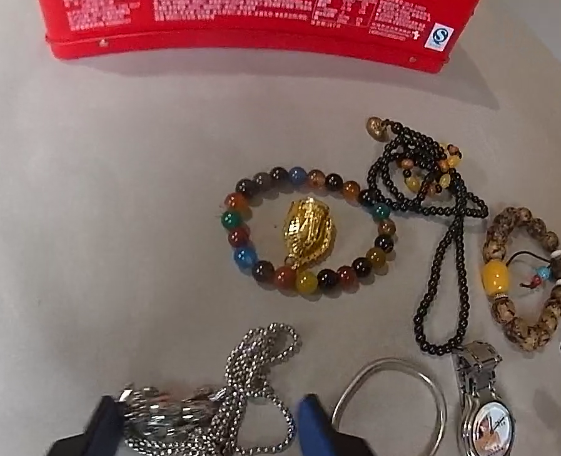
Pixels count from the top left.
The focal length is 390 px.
**Question:** Which object, point (44, 276) or point (44, 44), has more distance to the camera? Tell me briefly.
**Answer:** Point (44, 44) is farther.

**Question:** Tell me which of point (210, 56) and point (127, 246) sits nearer to the lens. Tell me briefly.
**Answer:** Point (127, 246) is the nearer one.

**Question:** What depth would a depth sensor at the camera report for point (273, 343) in centimetres? Tell me briefly.
**Answer:** Estimated at 12.5 cm.

**Question:** Along the viewing direction, how far away is point (485, 162) in centimetres? Tell me briefly.
**Answer:** Its depth is about 20.3 cm.

**Question:** From point (44, 44), how far is point (485, 162) in centimetres? Tell me briefly.
**Answer:** It's about 26.6 cm.

